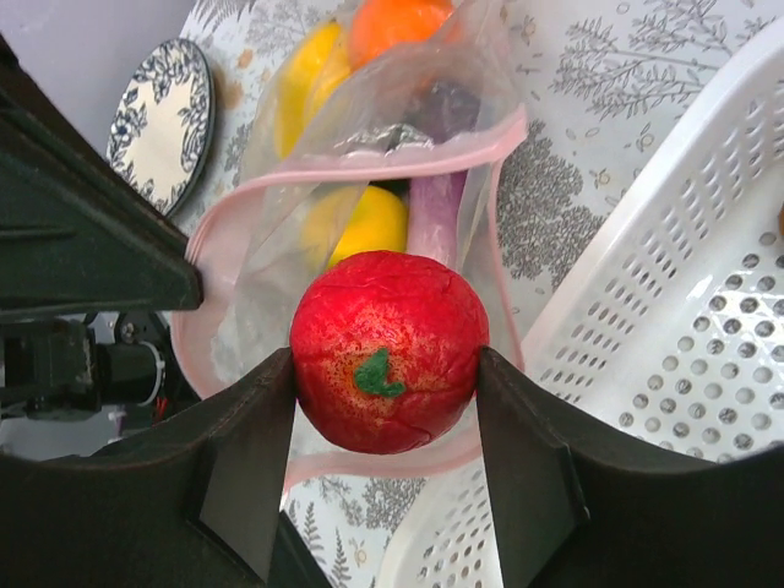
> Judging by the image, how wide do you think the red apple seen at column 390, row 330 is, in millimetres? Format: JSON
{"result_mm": 53}
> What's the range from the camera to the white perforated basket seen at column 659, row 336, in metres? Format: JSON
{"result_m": 0.239}
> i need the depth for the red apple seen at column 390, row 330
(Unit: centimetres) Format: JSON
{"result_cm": 12.7}
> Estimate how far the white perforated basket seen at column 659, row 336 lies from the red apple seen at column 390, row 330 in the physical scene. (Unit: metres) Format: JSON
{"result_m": 0.175}
